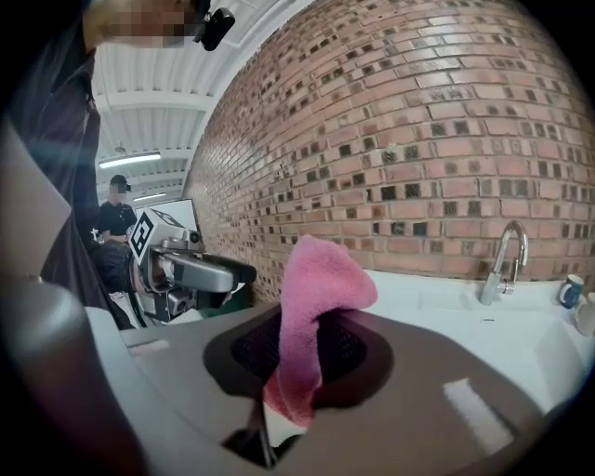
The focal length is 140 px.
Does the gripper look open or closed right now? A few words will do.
Closed, on something pink
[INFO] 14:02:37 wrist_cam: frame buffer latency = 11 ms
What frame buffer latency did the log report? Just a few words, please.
11 ms
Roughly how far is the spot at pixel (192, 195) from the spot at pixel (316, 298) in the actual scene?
370.8 cm
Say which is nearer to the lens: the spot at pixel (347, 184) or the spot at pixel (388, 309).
the spot at pixel (388, 309)
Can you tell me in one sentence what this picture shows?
A wide fisheye view shows a fuzzy pink item held up in front of the camera, with a brick wall, a white sink and some people and equipment in the background.
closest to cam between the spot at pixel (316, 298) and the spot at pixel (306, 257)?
the spot at pixel (316, 298)
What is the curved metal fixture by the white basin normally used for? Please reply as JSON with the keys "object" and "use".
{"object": "faucet", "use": "running water into the sink for washing"}
